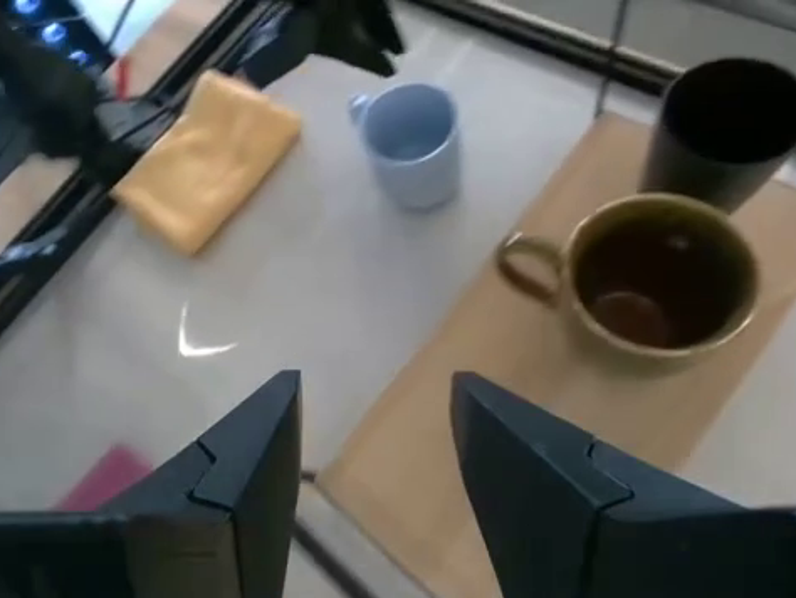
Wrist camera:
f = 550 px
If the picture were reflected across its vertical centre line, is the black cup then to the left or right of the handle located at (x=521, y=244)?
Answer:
Left
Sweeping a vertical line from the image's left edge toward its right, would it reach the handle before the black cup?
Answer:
Yes
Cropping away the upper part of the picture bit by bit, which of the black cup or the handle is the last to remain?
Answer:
The handle
